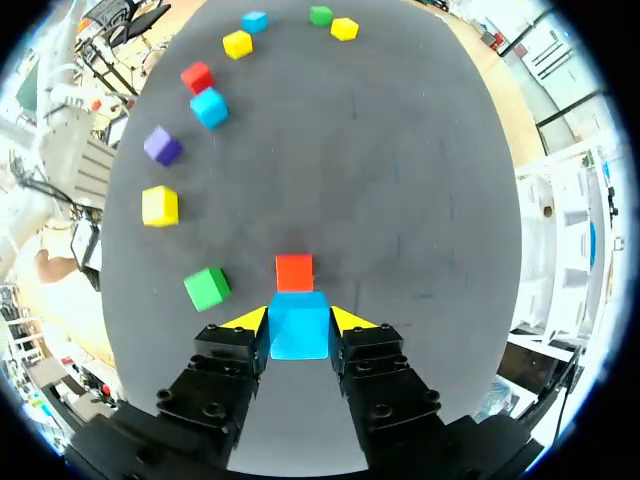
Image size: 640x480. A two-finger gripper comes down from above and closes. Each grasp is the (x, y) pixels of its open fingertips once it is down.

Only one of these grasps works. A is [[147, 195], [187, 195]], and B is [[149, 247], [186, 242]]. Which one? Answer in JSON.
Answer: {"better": "A", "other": "misses"}

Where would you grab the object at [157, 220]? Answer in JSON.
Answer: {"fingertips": [[166, 234], [181, 187]]}

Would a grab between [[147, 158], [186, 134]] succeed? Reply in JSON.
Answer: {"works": true}

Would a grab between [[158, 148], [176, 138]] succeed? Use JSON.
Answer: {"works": false, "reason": "finger_hits_object"}

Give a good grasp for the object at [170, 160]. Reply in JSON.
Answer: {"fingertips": [[150, 171], [187, 132]]}

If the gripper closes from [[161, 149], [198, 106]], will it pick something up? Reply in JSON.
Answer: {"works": false, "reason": "finger_hits_object"}

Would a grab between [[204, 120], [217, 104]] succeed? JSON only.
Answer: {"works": false, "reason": "too_narrow"}

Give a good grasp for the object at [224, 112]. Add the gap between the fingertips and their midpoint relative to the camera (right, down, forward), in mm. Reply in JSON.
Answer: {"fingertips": [[193, 126], [230, 99]], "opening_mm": 54, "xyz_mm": [-111, -141, 200]}

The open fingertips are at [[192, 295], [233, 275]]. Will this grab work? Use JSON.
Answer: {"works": true}

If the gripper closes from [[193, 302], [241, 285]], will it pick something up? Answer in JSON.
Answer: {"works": true}

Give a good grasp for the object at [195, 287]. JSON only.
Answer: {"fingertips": [[196, 258], [227, 313]]}

